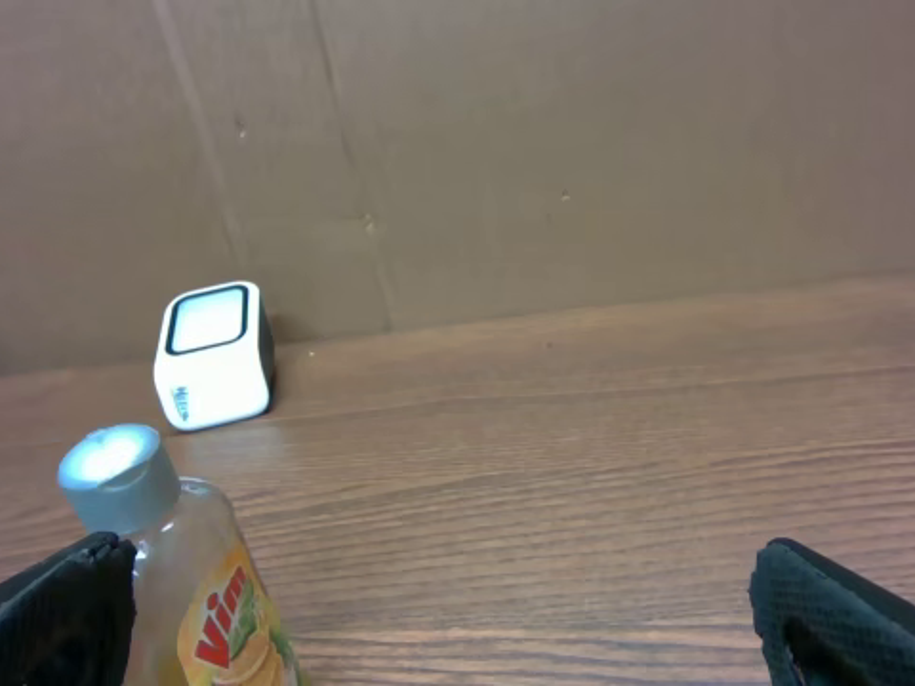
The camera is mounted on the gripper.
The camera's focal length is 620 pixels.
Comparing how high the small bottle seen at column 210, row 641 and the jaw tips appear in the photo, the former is lower.
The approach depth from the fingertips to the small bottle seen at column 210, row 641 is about 7.6cm.
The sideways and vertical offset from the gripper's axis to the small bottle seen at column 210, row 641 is 8.5cm to the left and 11.1cm down.
